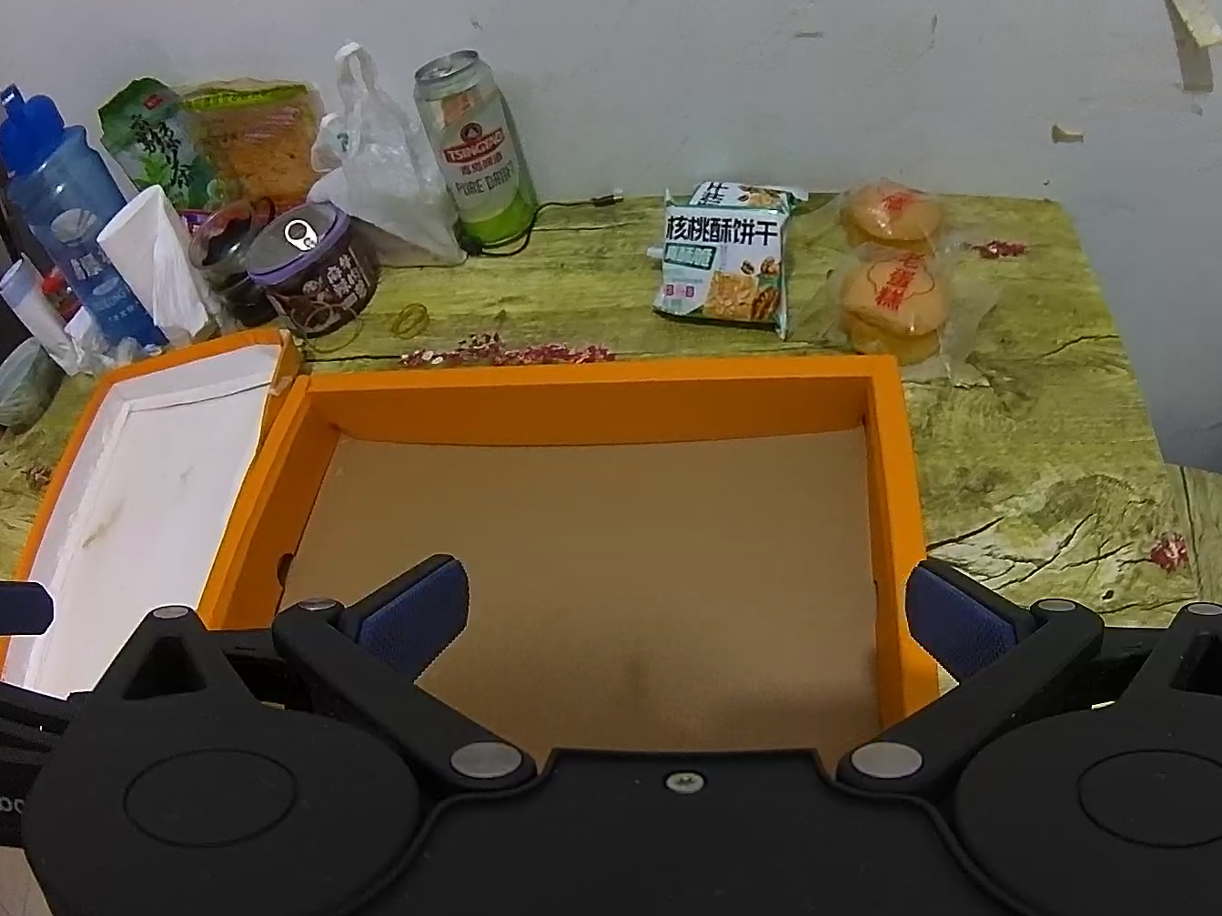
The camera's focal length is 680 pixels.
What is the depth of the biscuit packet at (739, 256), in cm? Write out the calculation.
Real size: about 8.3 cm
Edge pixels: (661, 246), (783, 263)
Size in pixels = sqrt((783 - 661)^2 + (263 - 246)^2) = 123 px
Distance from the camera = focal length * real size / size in pixels = 680 * 8.3 / 123 = 45.9 cm
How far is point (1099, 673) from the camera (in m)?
0.08
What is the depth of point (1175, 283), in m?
0.56
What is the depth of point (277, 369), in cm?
44.4
